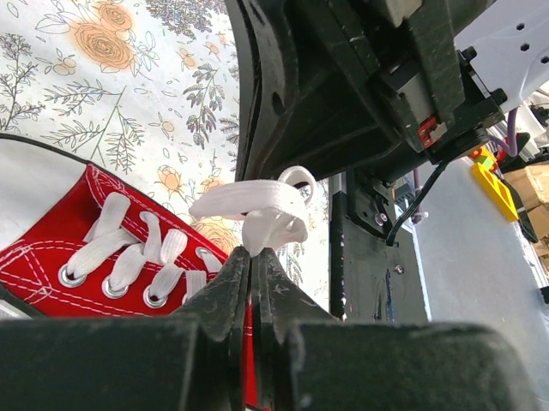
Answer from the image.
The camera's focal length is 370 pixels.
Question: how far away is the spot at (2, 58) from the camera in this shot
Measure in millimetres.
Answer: 212 mm

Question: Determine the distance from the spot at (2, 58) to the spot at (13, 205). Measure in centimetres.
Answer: 13.0 cm

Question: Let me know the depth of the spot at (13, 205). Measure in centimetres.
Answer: 13.7 cm

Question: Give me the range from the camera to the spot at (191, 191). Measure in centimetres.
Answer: 25.9 cm

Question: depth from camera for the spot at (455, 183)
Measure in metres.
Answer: 0.644 m

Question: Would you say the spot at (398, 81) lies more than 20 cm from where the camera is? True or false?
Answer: False

